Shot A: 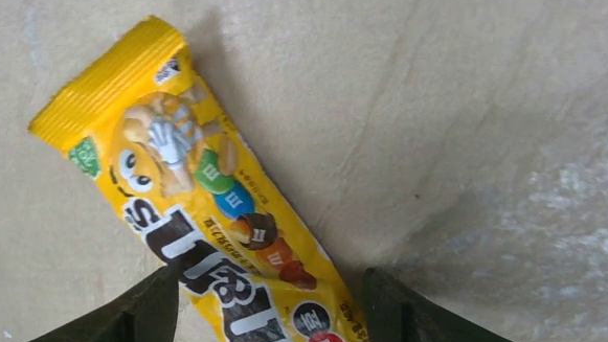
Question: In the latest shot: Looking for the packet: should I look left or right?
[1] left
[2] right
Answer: [1] left

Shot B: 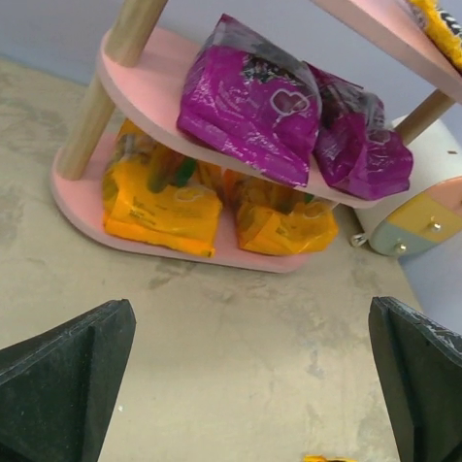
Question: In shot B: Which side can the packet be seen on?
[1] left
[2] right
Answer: [1] left

